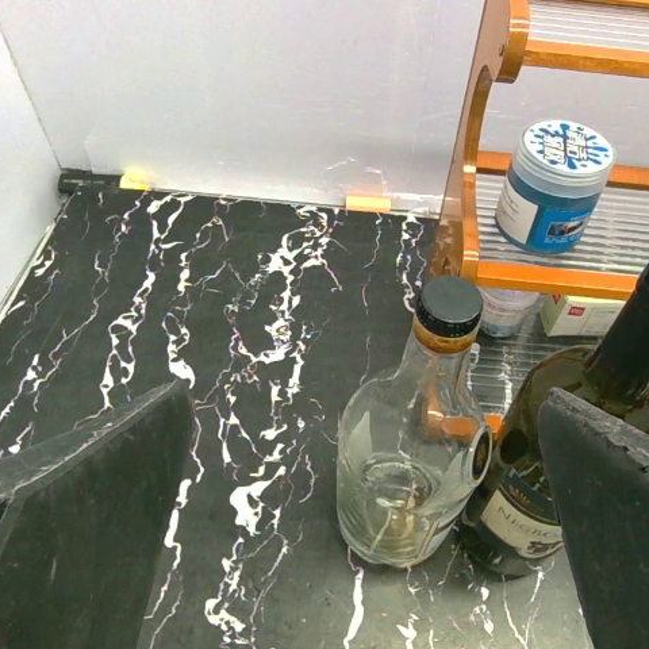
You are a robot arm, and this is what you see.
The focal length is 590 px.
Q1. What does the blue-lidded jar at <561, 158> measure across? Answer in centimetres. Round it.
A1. about 6 cm

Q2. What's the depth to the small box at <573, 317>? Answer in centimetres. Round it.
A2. about 51 cm

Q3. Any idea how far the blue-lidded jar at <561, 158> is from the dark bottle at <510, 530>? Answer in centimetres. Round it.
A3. about 24 cm

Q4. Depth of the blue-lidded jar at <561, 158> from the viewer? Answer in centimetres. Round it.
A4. about 37 cm

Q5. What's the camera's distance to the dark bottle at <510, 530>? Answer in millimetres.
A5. about 360 mm

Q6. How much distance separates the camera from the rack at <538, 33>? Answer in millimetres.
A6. about 336 mm

